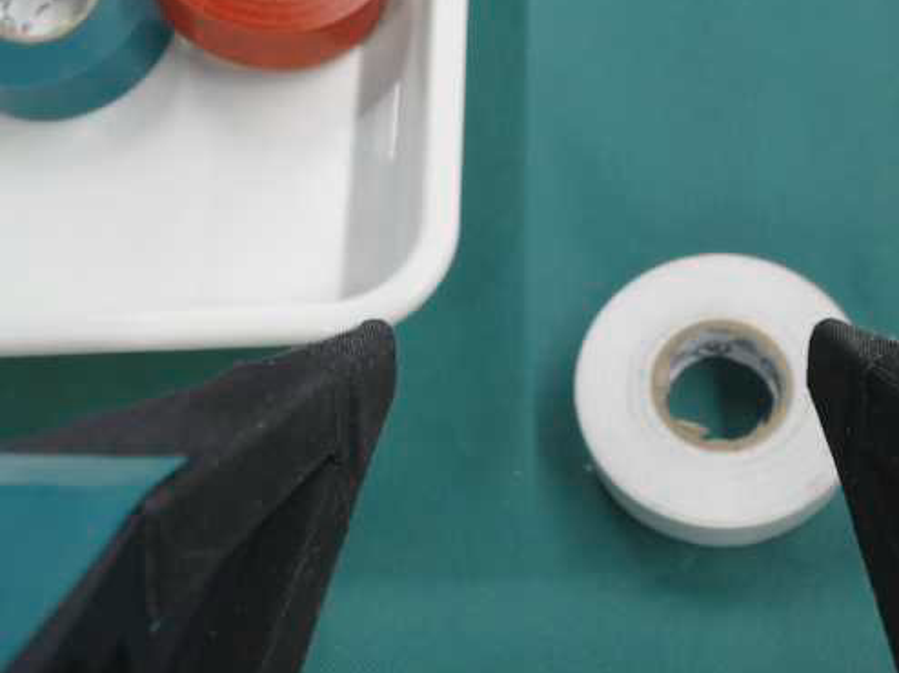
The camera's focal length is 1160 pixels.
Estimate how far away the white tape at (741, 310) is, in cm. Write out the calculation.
Physical span ~ 7.7 cm
Edge pixels: (701, 542), (713, 255)
Span in the image = sqrt((713 - 701)**2 + (542 - 255)**2) = 287 px
Distance from the camera = focal length * physical span / span in the image = 1160 * 7.7 / 287 = 31.1 cm
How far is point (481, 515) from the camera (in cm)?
30.7
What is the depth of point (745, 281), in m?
0.311
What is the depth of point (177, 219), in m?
0.353
